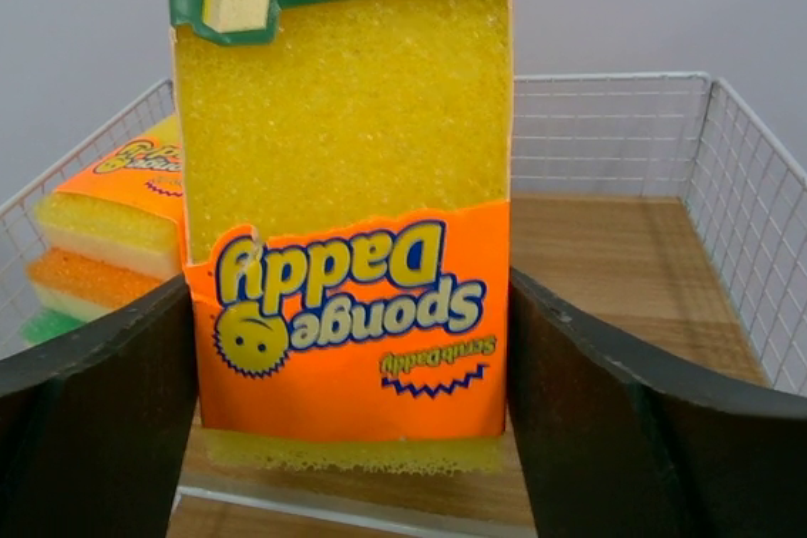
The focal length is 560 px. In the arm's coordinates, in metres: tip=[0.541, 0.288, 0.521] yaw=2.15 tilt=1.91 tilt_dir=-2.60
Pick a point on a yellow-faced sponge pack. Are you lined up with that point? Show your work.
Yellow-faced sponge pack: pixel (343, 29)
Going straight down, the gripper lands at: (350, 276)
Gap right in the image ≈ 0.005 m
Gap up in the image ≈ -0.008 m (as if seen from straight overhead; perspective puts the point's pixel above the landing spot)
Image right, in the arm's axes = (cos(yaw), sin(yaw)) = (cos(2.15), sin(2.15)) = (-0.547, 0.837)
Image up, in the arm's axes = (-sin(yaw), cos(yaw)) = (-0.837, -0.547)
Move = gap right * image right + gap up * image up = 0.005 * (-0.547, 0.837) + (-0.008) * (-0.837, -0.547) = (0.004, 0.009) m
Target = tip + move = (0.541, 0.288) + (0.004, 0.009) = (0.545, 0.297) m
Distance to move = sqrt(0.004^2 + 0.009^2) = 0.010 m
Lined up (within 0.02 m)? 0.010 < 0.02, so yes
